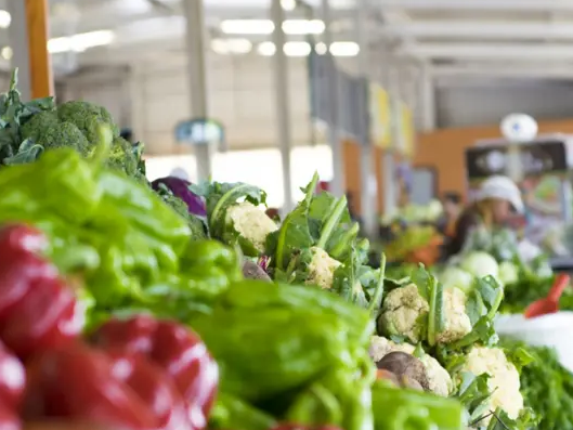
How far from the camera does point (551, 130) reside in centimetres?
2352

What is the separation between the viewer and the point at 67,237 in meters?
1.37

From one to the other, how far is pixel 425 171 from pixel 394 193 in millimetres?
4071

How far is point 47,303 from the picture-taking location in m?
1.14

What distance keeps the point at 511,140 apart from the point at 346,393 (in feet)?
27.0

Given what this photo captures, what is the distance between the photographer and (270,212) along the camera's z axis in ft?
10.8

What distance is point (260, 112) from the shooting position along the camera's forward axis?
2595cm

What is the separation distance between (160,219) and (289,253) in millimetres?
1312

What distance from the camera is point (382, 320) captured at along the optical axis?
2.89 m

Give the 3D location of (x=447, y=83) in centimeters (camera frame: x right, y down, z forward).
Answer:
(388, -315, 2716)

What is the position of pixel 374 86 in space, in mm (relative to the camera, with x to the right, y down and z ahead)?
(937, -1375, 12077)

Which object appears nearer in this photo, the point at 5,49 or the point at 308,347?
the point at 308,347

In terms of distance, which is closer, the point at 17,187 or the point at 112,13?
the point at 17,187

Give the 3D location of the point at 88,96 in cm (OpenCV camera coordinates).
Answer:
(-459, -273, 2627)

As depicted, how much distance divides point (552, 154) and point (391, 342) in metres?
6.90

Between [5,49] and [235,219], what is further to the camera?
[5,49]

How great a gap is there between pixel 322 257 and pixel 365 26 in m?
11.8

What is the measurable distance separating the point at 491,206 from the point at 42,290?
7.62 metres

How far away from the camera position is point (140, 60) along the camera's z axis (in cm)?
2537

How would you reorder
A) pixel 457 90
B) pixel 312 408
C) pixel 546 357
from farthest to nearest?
pixel 457 90
pixel 546 357
pixel 312 408

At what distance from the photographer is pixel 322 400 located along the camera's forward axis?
4.48ft

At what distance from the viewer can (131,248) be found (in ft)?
4.70

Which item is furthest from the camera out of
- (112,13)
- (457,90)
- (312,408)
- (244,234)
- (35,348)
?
(457,90)
